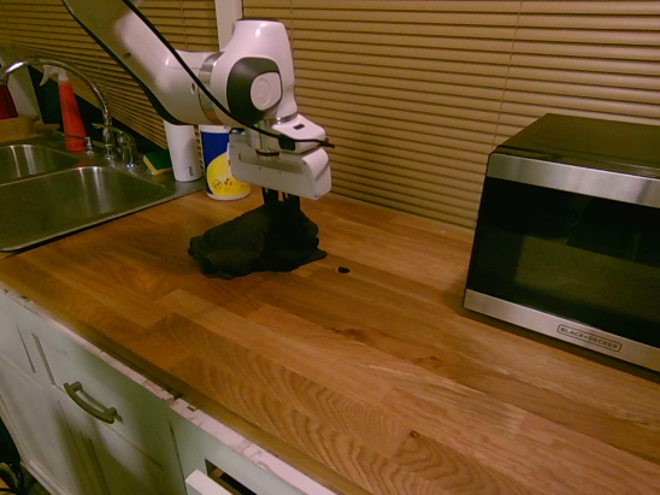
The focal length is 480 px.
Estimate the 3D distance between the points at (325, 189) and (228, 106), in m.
0.20
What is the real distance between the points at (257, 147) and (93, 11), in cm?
30.1
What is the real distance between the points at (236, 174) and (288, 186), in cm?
12.1
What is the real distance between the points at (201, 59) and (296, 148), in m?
0.17
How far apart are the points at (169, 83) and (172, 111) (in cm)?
3.7
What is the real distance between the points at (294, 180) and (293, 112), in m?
0.10
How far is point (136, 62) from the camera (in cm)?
59.0
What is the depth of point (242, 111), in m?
0.61
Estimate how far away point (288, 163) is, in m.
0.75
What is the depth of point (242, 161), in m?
0.81
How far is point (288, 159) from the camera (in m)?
0.73
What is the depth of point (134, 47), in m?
0.58
